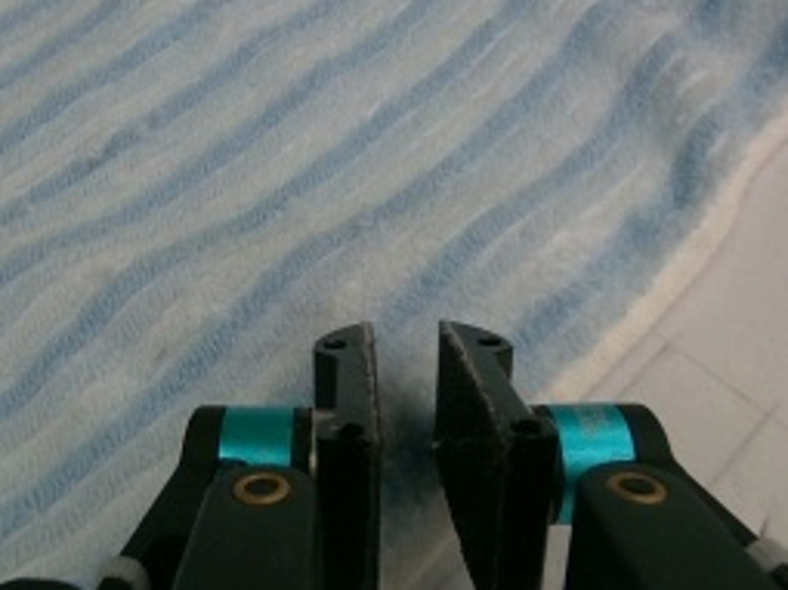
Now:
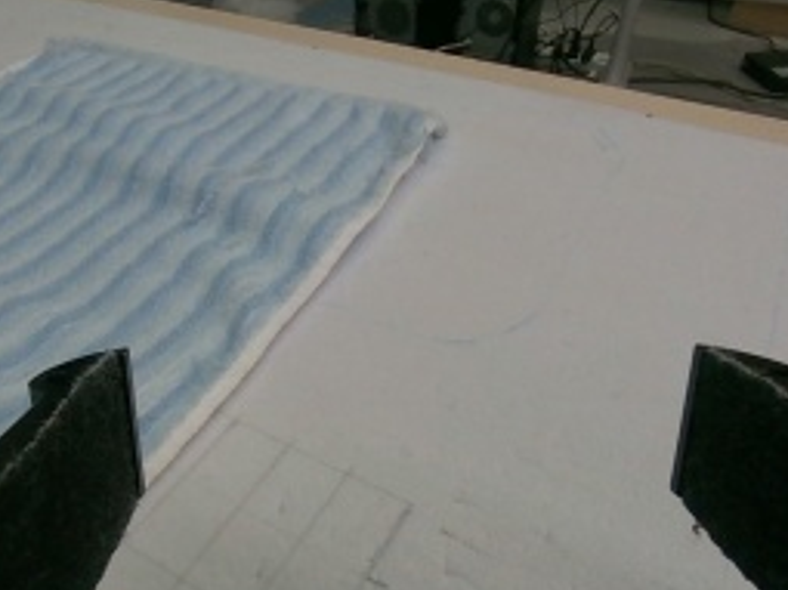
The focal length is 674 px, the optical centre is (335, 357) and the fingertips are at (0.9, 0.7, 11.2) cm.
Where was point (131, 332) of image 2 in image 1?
[511, 136]
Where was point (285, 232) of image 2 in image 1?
out of view
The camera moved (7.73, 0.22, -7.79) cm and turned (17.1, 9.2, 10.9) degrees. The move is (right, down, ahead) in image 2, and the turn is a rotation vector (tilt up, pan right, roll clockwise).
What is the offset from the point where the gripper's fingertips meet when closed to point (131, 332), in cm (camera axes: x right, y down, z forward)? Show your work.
In image 1: (511, 136)
Lens distortion: small
With the camera's turn undone = (511, 136) rotated by (-17.1, -9.2, -10.9) degrees = (370, 330)
Disparity in x = 370 − 131 = 239 px
Pixels from centre = 370 − 335 = 35 px
Depth = (focal length × move right − pixels from centre × move ahead) / disparity = (674 × 7.73 − 35 × (-7.79)) / 239 = (5210.02 − (-272.65)) / 239 = 5482.67 / 239 = 22.9 cm
Right of the camera = (x − centre x) × depth / focal length = (131 − 335) × 22.9 / 674 = -6.9 cm
Down from the camera = (y − centre y) × depth / focal length = (332 − 357) × 22.9 / 674 = -0.8 cm
From the fingertips = (right, down, depth) − fingertips = (-6.9, -0.8, 22.9) − (0.9, 0.7, 11.2) = (-7.8, -1.5, 11.7) cm
If I closed now, would that point be between the fingertips? no
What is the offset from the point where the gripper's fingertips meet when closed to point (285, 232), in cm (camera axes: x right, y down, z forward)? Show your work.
In image 1: out of view, so can't triangulate
Depth ≈ 26.8 cm
Right of the camera = (x − centre x) × depth / focal length = (285 − 335) × 26.8 / 674 = -2.0 cm
Down from the camera = (y − centre y) × depth / focal length = (232 − 357) × 26.8 / 674 = -5.0 cm
From the fingertips = (right, down, depth) − fingertips = (-2.0, -5.0, 26.8) − (0.9, 0.7, 11.2) = (-2.9, -5.7, 15.6) cm
If I closed now, would that point be between the fingertips? no
